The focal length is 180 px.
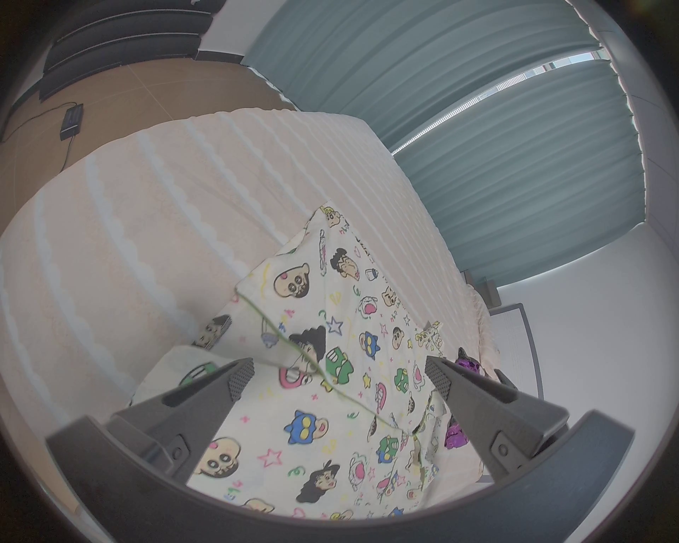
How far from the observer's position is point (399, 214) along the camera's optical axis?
0.64 meters

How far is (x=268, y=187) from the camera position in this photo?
252mm

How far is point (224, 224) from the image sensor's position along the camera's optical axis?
0.614 ft

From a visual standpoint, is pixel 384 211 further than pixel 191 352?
Yes

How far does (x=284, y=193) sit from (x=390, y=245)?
0.31m

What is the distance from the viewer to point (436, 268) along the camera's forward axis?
30.11 inches

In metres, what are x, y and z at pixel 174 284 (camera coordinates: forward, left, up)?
(0.133, 0.151, -0.012)

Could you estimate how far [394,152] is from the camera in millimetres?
1212

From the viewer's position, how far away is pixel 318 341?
205mm

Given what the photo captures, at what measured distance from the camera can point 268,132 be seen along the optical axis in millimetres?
296

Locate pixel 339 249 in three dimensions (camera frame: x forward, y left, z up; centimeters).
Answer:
(31.0, -0.1, 3.8)

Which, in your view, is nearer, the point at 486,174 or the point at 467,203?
the point at 486,174

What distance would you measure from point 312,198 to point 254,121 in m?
0.21

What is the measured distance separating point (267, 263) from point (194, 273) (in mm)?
79

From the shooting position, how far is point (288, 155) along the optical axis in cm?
31.4

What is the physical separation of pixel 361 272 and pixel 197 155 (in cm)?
31.7

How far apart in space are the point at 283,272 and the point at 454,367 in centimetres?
18.6

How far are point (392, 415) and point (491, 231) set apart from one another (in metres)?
1.78

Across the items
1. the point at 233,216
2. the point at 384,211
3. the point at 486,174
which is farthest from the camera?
the point at 486,174

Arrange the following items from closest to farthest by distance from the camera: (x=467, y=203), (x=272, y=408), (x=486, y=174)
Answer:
(x=272, y=408) → (x=486, y=174) → (x=467, y=203)

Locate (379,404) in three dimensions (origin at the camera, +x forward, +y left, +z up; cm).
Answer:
(24.9, -6.5, -21.1)

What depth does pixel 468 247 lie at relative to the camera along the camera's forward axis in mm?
1545
